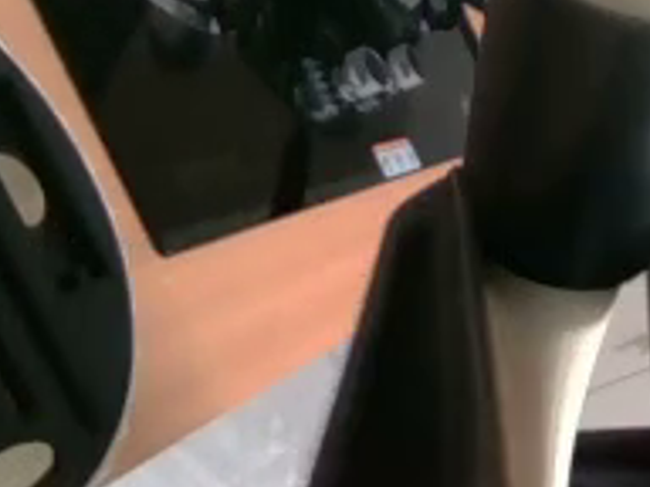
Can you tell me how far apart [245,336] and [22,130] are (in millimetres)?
332

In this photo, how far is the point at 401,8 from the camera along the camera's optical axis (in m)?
0.888

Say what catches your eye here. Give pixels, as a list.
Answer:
- collar (587, 130)

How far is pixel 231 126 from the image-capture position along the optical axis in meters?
0.678

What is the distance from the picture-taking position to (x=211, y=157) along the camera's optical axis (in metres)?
0.650

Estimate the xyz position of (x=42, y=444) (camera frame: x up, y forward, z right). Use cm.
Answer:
(-4.5, 25.9, -6.2)

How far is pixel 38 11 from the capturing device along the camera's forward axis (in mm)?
579

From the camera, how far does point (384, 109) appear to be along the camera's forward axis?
846 millimetres

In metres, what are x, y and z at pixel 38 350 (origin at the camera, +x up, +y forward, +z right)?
(-0.025, 0.270, -0.065)

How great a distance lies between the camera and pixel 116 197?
1.883ft

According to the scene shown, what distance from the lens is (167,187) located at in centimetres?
60.6

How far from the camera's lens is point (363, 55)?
2.700 ft
